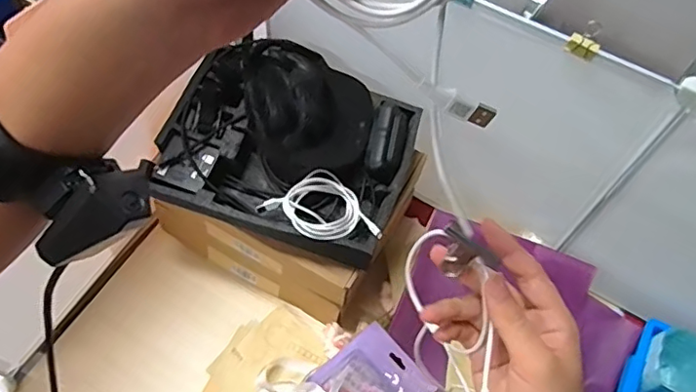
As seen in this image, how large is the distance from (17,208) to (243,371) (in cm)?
60.6

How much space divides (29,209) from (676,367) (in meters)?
0.898

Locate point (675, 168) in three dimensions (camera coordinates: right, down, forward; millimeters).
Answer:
(544, -46, 933)

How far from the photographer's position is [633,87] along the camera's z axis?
24.91 inches

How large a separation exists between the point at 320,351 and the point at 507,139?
1.395 feet

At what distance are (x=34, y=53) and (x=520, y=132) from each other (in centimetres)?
66.0

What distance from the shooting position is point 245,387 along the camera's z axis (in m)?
0.830

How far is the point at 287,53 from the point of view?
808 mm

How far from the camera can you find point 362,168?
788 mm

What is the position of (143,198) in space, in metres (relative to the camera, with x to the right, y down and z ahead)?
(-0.106, 0.001, 0.292)

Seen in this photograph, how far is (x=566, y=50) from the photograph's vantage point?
64.0cm

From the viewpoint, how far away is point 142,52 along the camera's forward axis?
24.7cm

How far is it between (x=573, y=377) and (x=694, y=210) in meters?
0.736

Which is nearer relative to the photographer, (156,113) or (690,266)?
(156,113)

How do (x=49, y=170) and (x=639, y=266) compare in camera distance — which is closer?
(x=49, y=170)

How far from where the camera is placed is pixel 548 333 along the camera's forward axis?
364 millimetres

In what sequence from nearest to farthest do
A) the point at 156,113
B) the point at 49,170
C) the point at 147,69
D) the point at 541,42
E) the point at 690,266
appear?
the point at 147,69
the point at 49,170
the point at 541,42
the point at 156,113
the point at 690,266

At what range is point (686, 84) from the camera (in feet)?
1.969

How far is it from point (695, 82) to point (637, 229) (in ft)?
1.531

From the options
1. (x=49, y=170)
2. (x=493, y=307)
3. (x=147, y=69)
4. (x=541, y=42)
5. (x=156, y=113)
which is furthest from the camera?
(x=156, y=113)

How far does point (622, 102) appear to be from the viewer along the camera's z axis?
2.146 feet

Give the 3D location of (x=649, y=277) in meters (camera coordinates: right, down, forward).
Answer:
(0.542, 0.146, 1.008)

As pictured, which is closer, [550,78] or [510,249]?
[510,249]
